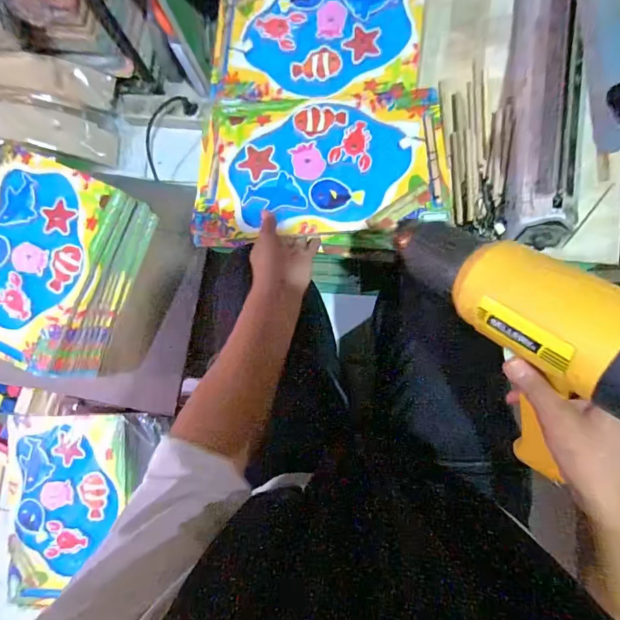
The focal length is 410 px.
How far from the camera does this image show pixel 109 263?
0.683m

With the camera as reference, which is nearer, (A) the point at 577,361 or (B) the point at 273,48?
(A) the point at 577,361

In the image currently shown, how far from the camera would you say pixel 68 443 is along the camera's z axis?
693 millimetres

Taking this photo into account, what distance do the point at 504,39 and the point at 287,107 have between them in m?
0.334

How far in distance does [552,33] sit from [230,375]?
58.8 cm

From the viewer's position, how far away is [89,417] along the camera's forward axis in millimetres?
705

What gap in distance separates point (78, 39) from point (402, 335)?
95.0 centimetres

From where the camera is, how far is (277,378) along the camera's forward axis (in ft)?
1.406

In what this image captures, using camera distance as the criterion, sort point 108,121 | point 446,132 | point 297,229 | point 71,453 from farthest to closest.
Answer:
point 108,121 → point 71,453 → point 446,132 → point 297,229

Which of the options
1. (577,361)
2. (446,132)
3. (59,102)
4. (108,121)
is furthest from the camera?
(108,121)

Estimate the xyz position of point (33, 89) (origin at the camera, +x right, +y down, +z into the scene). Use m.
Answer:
(-0.577, -0.453, 0.927)

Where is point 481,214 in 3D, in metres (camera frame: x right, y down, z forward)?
(0.242, -0.130, 0.584)

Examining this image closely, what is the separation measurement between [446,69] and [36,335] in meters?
0.738

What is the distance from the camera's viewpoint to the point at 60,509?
685 mm

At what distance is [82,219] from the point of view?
0.658m

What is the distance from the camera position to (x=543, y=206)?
509 millimetres

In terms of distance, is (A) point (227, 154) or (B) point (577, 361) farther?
(A) point (227, 154)

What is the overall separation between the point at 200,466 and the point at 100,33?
3.270 ft

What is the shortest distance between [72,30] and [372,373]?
94.8 cm

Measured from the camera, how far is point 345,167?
1.892ft

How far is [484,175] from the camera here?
595 millimetres

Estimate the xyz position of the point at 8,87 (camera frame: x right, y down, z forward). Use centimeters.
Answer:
(-61.4, -44.8, 90.8)

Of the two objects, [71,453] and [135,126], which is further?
[135,126]
